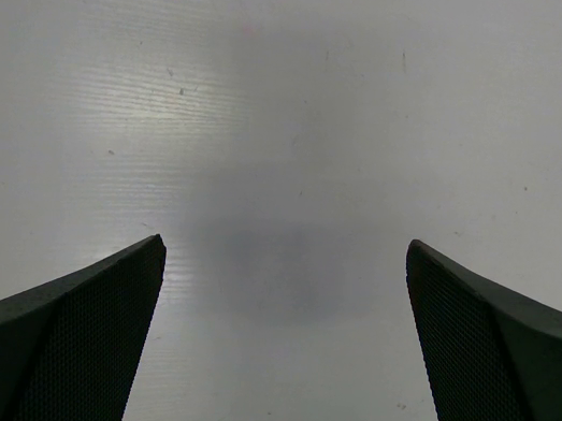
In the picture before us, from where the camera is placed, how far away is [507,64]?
0.34 metres

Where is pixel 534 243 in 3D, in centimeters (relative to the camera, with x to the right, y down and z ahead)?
(23.2, 3.0, 37.3)

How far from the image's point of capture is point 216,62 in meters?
0.30

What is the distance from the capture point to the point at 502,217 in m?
0.36

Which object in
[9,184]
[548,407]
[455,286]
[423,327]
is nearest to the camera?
[548,407]

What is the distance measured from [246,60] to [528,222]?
28.4cm

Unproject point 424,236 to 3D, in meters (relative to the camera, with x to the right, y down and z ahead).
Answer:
(0.122, 0.022, 0.352)

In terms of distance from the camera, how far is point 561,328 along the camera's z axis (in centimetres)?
7.0

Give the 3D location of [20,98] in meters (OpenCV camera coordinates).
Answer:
(-0.175, -0.076, 0.285)

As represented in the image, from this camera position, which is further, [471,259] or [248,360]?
[471,259]

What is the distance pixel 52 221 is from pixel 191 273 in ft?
0.34

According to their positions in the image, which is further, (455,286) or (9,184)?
(9,184)

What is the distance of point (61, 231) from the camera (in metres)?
0.30

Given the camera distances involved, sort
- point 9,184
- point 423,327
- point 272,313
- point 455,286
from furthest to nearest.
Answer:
point 272,313 > point 9,184 > point 423,327 > point 455,286

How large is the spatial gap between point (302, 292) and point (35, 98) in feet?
0.78

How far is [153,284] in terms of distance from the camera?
0.468ft

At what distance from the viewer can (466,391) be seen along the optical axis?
3.63 inches

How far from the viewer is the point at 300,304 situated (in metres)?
0.34

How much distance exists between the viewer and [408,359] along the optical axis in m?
0.37

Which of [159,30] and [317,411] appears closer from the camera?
[159,30]

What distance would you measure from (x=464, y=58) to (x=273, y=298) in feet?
0.82

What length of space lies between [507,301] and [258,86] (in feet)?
0.84

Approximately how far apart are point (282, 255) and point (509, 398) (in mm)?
263
